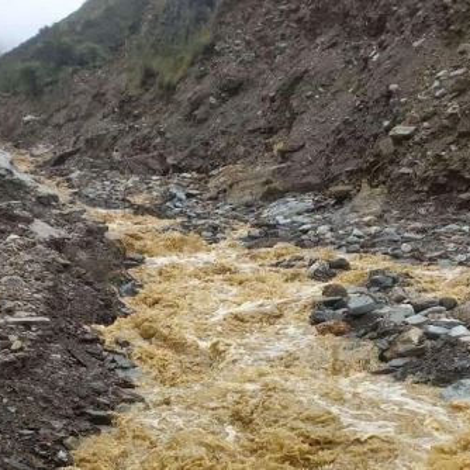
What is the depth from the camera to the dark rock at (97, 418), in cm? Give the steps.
Edge pixels: (85, 414), (113, 416)
Real size across the line of sight ~ 27.6 cm
Size in pixels = sqrt((113 - 85)**2 + (416 - 414)**2) = 28 px
Focal length ~ 760 px
Distance = focal length * real size / size in pixels = 760 * 27.6 / 28 = 749.1 cm
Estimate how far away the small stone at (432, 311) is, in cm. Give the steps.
Edge pixels: (418, 314), (446, 308)
Real size across the line of sight ~ 35.0 cm
Size in pixels = sqrt((446 - 418)**2 + (314 - 308)**2) = 29 px
Distance = focal length * real size / size in pixels = 760 * 35.0 / 29 = 917.2 cm
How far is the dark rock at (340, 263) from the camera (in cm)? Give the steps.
Edge pixels: (328, 263), (349, 263)
Real size across the line of sight ~ 34.3 cm
Size in pixels = 349 - 328 = 21 px
Distance = focal length * real size / size in pixels = 760 * 34.3 / 21 = 1241.3 cm
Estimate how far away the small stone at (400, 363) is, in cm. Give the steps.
Edge pixels: (386, 364), (411, 360)
Real size across the line of sight ~ 27.4 cm
Size in pixels = sqrt((411 - 386)**2 + (364 - 360)**2) = 25 px
Distance = focal length * real size / size in pixels = 760 * 27.4 / 25 = 833.0 cm
